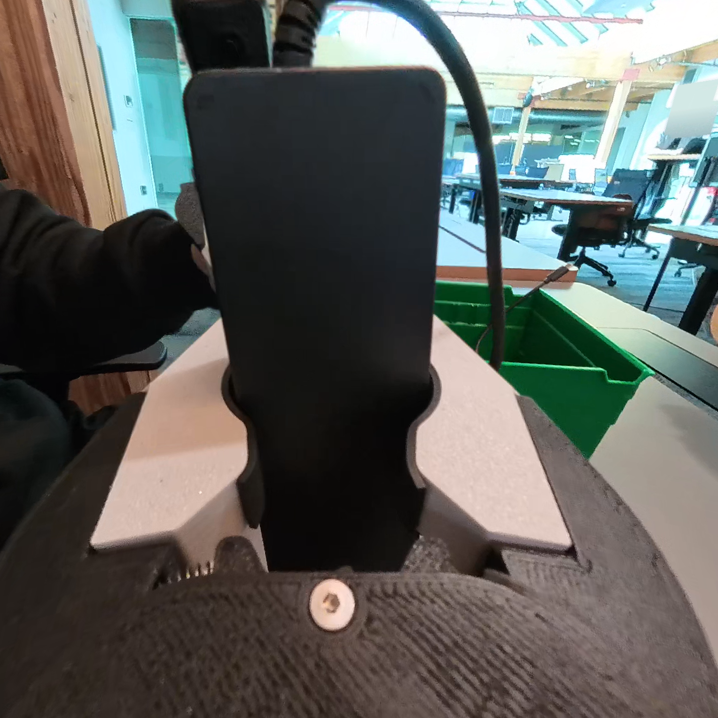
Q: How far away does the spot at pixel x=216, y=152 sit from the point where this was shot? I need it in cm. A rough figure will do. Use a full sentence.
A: The distance between the lens and the spot at pixel x=216, y=152 is 6 cm.
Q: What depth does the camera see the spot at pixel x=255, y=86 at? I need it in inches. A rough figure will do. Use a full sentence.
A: The depth of the spot at pixel x=255, y=86 is 2 in.
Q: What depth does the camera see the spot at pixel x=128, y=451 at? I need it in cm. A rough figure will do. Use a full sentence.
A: From where the picture was taken, the spot at pixel x=128, y=451 is about 7 cm away.
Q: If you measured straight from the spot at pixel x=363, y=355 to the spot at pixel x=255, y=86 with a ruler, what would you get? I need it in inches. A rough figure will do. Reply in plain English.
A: Straight-line distance, the spot at pixel x=363, y=355 to the spot at pixel x=255, y=86: 2 in.
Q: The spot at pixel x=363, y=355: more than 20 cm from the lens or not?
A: no
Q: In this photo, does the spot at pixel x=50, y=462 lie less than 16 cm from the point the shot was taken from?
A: no
